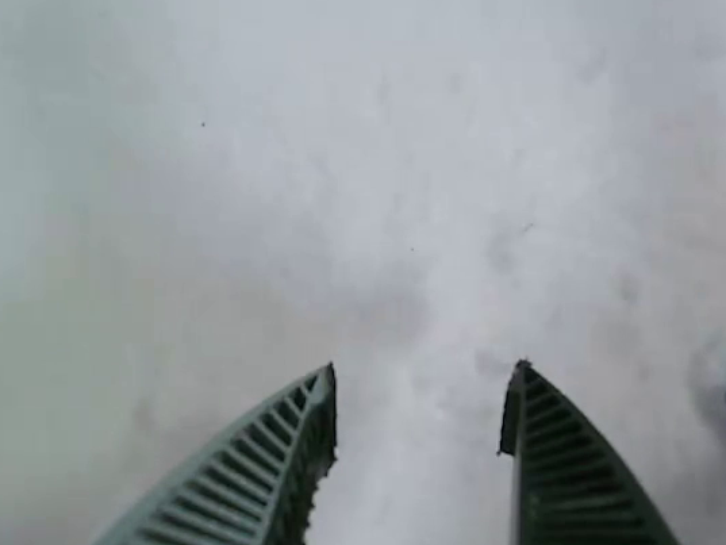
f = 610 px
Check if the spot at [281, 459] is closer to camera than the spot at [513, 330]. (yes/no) yes
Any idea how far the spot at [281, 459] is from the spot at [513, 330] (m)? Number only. 0.080
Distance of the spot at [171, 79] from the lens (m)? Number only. 0.176
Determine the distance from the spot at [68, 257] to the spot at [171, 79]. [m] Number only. 0.058
